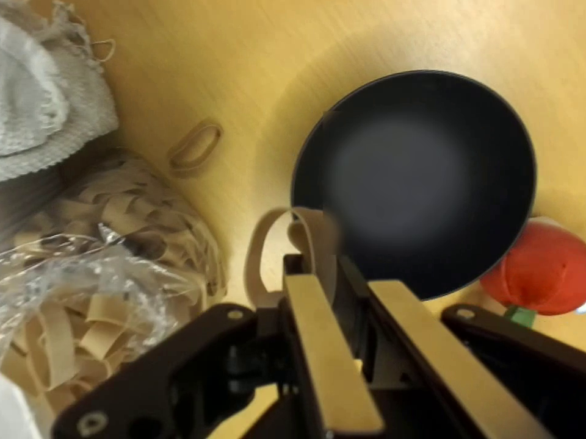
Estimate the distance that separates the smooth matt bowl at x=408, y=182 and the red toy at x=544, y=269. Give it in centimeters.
11.9 centimeters
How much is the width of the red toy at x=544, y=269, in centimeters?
6.5 centimeters
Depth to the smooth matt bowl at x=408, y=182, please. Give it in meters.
0.380 meters
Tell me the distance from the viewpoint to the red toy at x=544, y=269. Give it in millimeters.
338 millimeters
